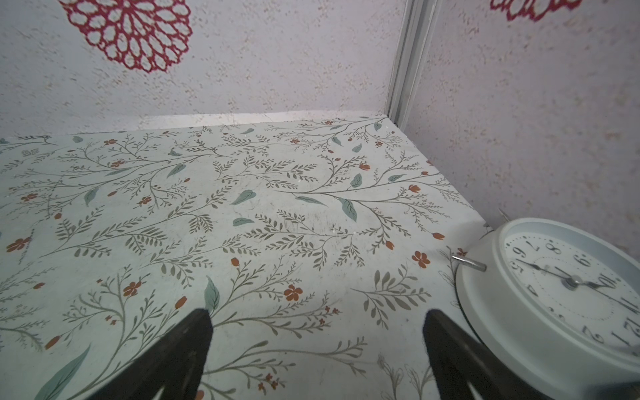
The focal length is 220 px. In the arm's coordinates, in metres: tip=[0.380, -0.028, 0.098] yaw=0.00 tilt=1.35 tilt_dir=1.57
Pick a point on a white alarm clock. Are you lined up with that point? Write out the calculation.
White alarm clock: pixel (550, 304)
Where the gripper would land, going straight down: (317, 385)
Error right in the image ≈ 0.155 m
Error up in the image ≈ 0.032 m
Image right, in the arm's axes = (cos(yaw), sin(yaw)) = (cos(0.00), sin(0.00)) = (1.000, 0.000)
Image up, in the arm's axes = (-sin(yaw), cos(yaw)) = (0.000, 1.000)
Move = error right · image right + error up · image up = 0.155 · (1.000, 0.000) + 0.032 · (0.000, 1.000) = (0.155, 0.032) m
Goal = tip + move = (0.380, -0.028) + (0.155, 0.032) = (0.535, 0.004) m
Length of the move = √(0.155² + 0.032²) = 0.158 m
Lined up (within 0.02 m)? 0.158 ≥ 0.02, so no
